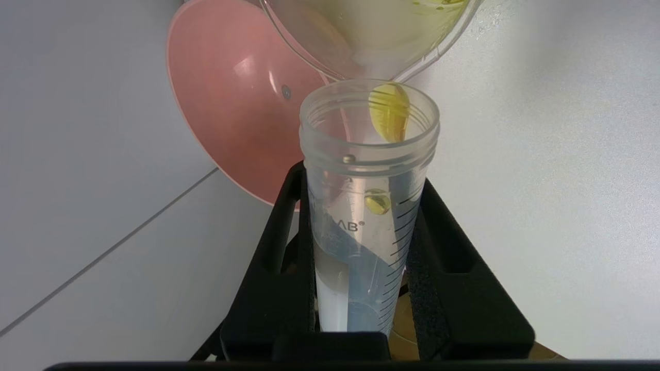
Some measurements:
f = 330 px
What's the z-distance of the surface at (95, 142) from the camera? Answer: About 27.5 cm.
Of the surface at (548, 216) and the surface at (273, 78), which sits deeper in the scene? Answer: The surface at (273, 78).
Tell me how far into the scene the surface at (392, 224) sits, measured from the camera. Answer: About 9.3 cm.
